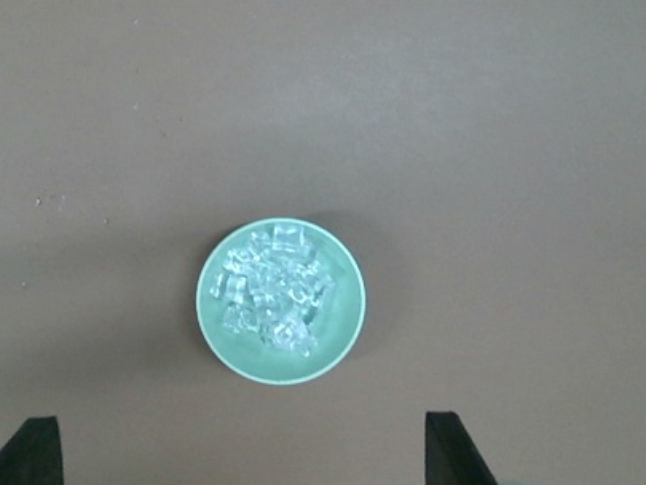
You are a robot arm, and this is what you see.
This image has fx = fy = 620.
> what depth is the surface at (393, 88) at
Somewhere near 530mm.
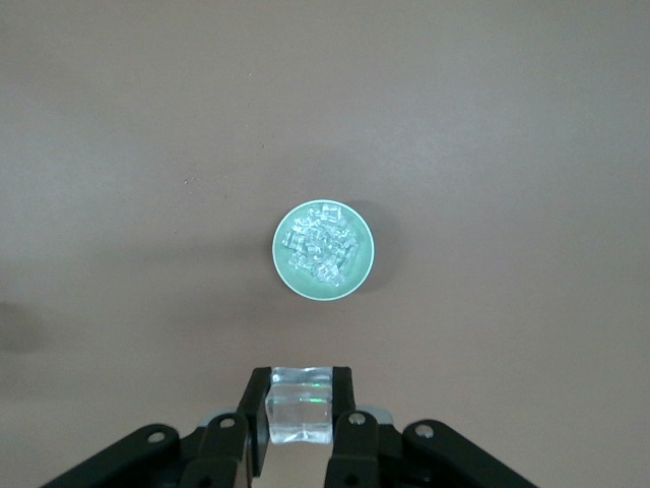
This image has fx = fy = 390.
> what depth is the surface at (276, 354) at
Somewhere near 602mm.
